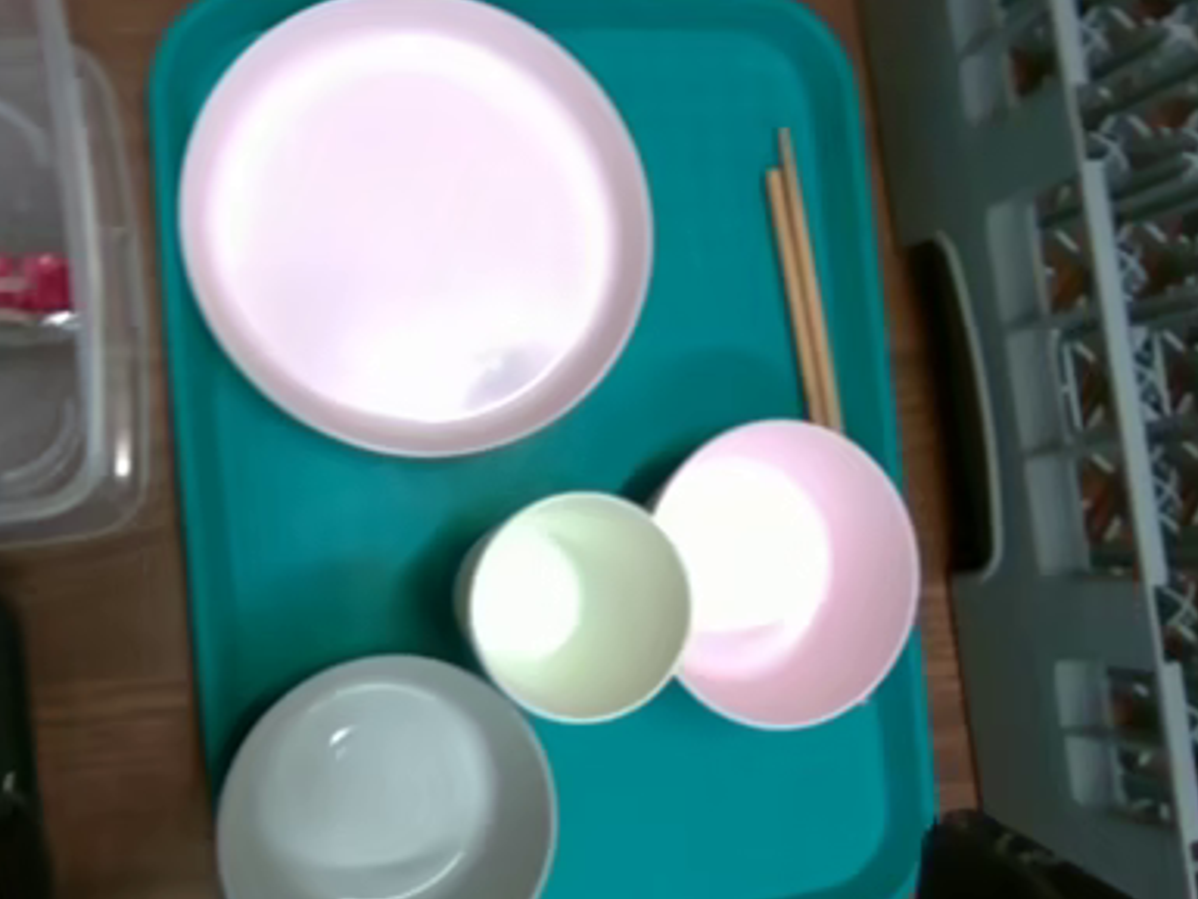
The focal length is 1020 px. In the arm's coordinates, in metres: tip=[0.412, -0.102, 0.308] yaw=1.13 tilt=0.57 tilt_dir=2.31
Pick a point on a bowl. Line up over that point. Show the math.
Bowl: pixel (384, 816)
Where the gripper would land: (292, 627)
Error right in the image ≈ 0.037 m
Error up in the image ≈ -0.074 m
Image right, in the arm's axes = (cos(yaw), sin(yaw)) = (cos(1.13), sin(1.13)) = (0.427, 0.904)
Image up, in the arm's axes = (-sin(yaw), cos(yaw)) = (-0.904, 0.427)
Move = error right · image right + error up · image up = 0.037 · (0.427, 0.904) + (-0.074) · (-0.904, 0.427) = (0.083, 0.002) m
Target = tip + move = (0.412, -0.102) + (0.083, 0.002) = (0.495, -0.100) m
Distance to move = √(0.083² + 0.002²) = 0.083 m
Lined up before moving (within 0.02 m)? 0.083 ≥ 0.02, so no
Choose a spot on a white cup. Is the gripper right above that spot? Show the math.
White cup: pixel (570, 580)
Where the gripper would land: (292, 627)
Error right in the image ≈ 0.109 m
Error up in the image ≈ 0.019 m
Image right, in the arm's axes = (cos(yaw), sin(yaw)) = (cos(1.13), sin(1.13)) = (0.427, 0.904)
Image up, in the arm's axes = (-sin(yaw), cos(yaw)) = (-0.904, 0.427)
Move = error right · image right + error up · image up = 0.109 · (0.427, 0.904) + 0.019 · (-0.904, 0.427) = (0.029, 0.107) m
Target = tip + move = (0.412, -0.102) + (0.029, 0.107) = (0.441, 0.005) m
Distance to move = √(0.029² + 0.107²) = 0.111 m
Lined up (within 0.02 m)? 0.111 ≥ 0.02, so no
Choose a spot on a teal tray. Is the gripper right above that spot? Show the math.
Teal tray: pixel (739, 829)
Where the gripper would land: (292, 627)
Error right in the image ≈ 0.191 m
Error up in the image ≈ -0.088 m
Image right, in the arm's axes = (cos(yaw), sin(yaw)) = (cos(1.13), sin(1.13)) = (0.427, 0.904)
Image up, in the arm's axes = (-sin(yaw), cos(yaw)) = (-0.904, 0.427)
Move = error right · image right + error up · image up = 0.191 · (0.427, 0.904) + (-0.088) · (-0.904, 0.427) = (0.161, 0.135) m
Target = tip + move = (0.412, -0.102) + (0.161, 0.135) = (0.573, 0.033) m
Distance to move = √(0.161² + 0.135²) = 0.210 m
Lined up (within 0.02 m)? 0.210 ≥ 0.02, so no
